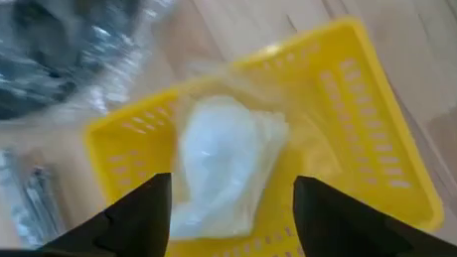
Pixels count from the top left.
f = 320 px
Straight-line distance, gripper fingertips to the white puffy bag seen at (227, 165)? Give it in cm.
4.8 cm
Would the tool's pointing direction hit within 4 cm of the yellow tray seen at (350, 99)?
Nope
Would the yellow tray seen at (350, 99) remain out ahead of the end effector after it moves 4 cm forward?
Yep
